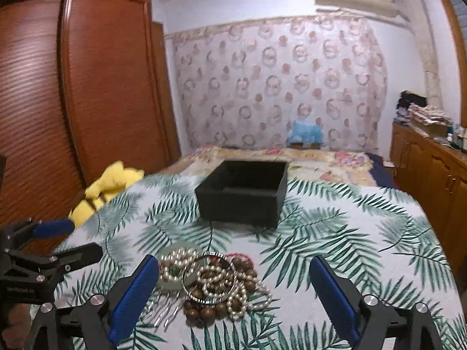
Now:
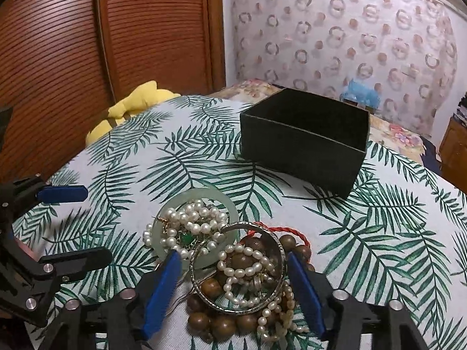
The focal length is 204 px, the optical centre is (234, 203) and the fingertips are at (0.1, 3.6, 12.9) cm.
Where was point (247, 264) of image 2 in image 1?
[214, 276]
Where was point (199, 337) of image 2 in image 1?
[195, 326]
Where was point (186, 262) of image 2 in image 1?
[178, 284]
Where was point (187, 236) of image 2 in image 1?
[176, 270]
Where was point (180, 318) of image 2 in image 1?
[180, 318]
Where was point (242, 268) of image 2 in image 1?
[211, 278]
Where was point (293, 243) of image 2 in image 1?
[240, 260]
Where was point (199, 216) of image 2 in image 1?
[181, 257]
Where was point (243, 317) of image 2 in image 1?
[217, 305]
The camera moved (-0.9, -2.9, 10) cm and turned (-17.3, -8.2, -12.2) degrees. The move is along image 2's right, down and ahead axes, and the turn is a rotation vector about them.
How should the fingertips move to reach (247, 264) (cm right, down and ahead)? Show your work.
Same point in image 1: (214, 276)
Lens distortion: small
Corrected for the turn = (214, 276) rotated by (17.3, 8.2, 12.2) degrees = (236, 209)
Parallax in y = 209 - 264 = -55 px
Pixels from centre = 209 - 203 = 6 px
Depth = (focal length * move down - pixels from centre * move ahead) / parallax = (204 * (-2.9) - 6 * 10) / (-55) = (-591.6 - 60) / (-55) = -651.6 / (-55) = 11.8 cm
Right of the camera = (x - centre x) * depth / focal length = (247 - 234) * 11.8 / 204 = 0.8 cm
Down from the camera = (y - centre y) * depth / focal length = (264 - 203) * 11.8 / 204 = 3.5 cm
Offset = (right, down, depth) - fingertips = (0.8, 3.5, 11.8) - (0.1, 3.6, 12.9) = (0.7, -0.1, -1.1) cm
Between the fingers? yes
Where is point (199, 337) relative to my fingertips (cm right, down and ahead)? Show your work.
Same point in image 1: (195, 326)
Lens distortion: large, but it mostly cancels out here
Corrected for the turn = (195, 326) rotated by (17.3, 8.2, 12.2) degrees = (212, 245)
Parallax in y = 245 - 337 = -92 px
Pixels from centre = 245 - 203 = 42 px
Depth = (focal length * move down - pixels from centre * move ahead) / parallax = (204 * (-2.9) - 42 * 10) / (-92) = (-591.6 - 420) / (-92) = -1011.6 / (-92) = 11.0 cm
Right of the camera ~ -2.2 cm
Down from the camera ~ 8.7 cm
Offset = (right, down, depth) - fingertips = (-2.2, 8.7, 11.0) - (0.1, 3.6, 12.9) = (-2.3, 5.1, -1.9) cm
Between the fingers? no
